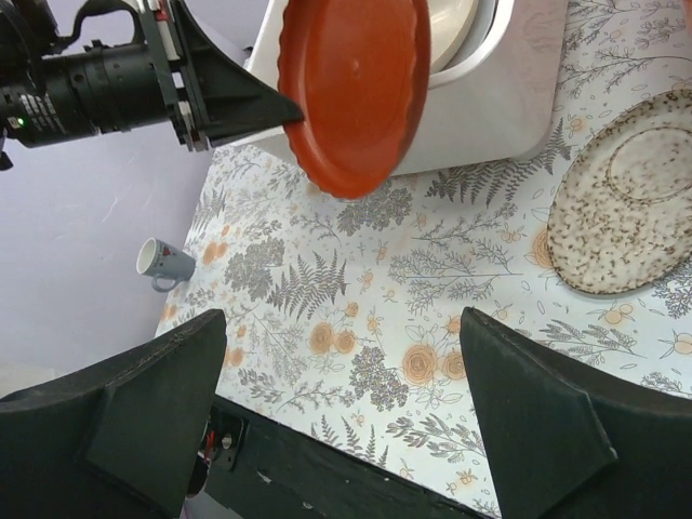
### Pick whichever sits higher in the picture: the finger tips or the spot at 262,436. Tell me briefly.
In the picture, the finger tips appear higher than the spot at 262,436.

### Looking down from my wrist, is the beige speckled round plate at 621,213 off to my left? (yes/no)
no

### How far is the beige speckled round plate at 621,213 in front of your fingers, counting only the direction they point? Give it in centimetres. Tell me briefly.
The beige speckled round plate at 621,213: 17.4 centimetres.

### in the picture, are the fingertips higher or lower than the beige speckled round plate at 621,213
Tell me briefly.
In the picture, the fingertips appear lower than the beige speckled round plate at 621,213.

